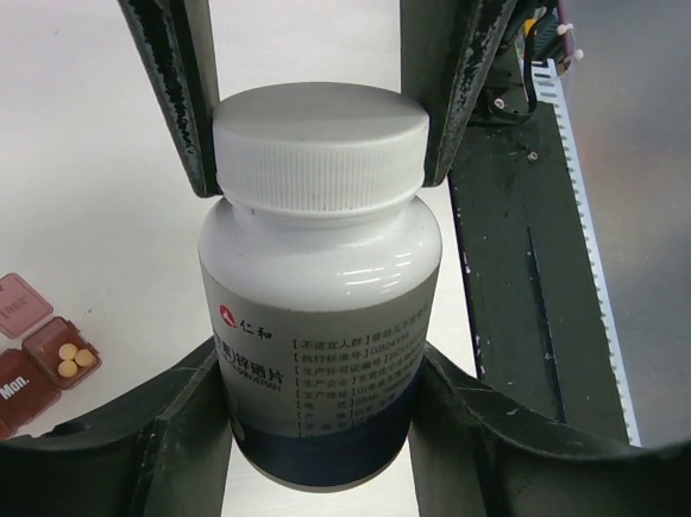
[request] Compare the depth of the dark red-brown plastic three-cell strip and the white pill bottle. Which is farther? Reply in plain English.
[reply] Probably the dark red-brown plastic three-cell strip.
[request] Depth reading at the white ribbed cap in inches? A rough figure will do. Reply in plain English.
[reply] Roughly 3 inches from the viewpoint.
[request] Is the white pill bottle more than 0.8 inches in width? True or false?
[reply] True.
